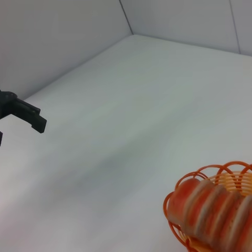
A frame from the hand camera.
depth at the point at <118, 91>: 70.1 centimetres
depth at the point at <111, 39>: 94.6 centimetres
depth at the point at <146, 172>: 46.2 centimetres
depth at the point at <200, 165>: 42.9 centimetres
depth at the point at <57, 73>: 91.4 centimetres
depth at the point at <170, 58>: 72.6 centimetres
